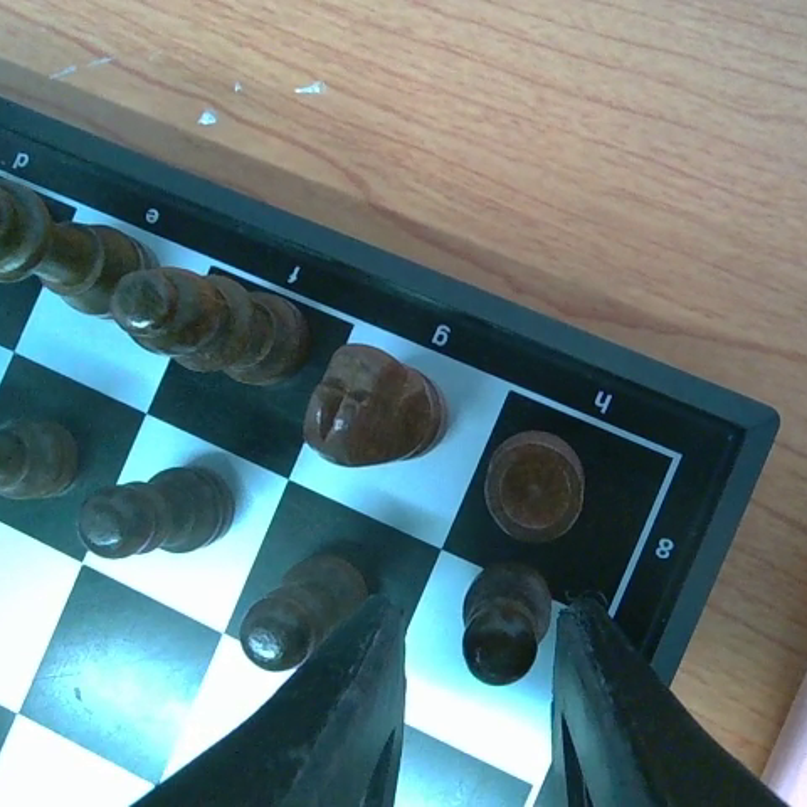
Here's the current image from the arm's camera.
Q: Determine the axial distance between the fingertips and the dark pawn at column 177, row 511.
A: about 19 millimetres
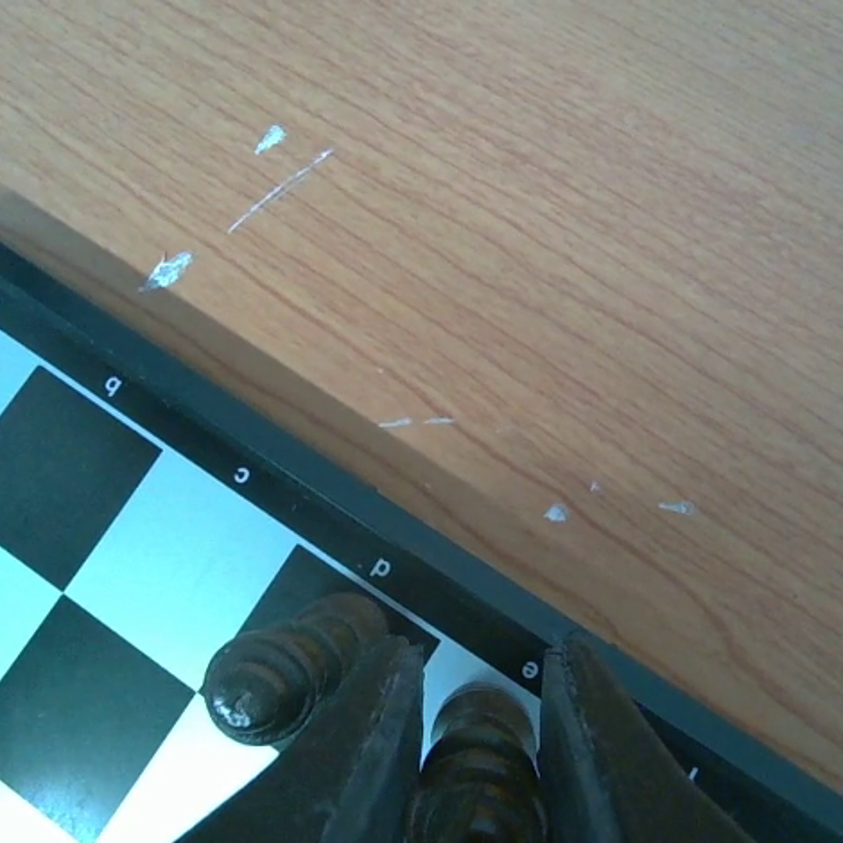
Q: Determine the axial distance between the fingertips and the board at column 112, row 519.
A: about 38 millimetres
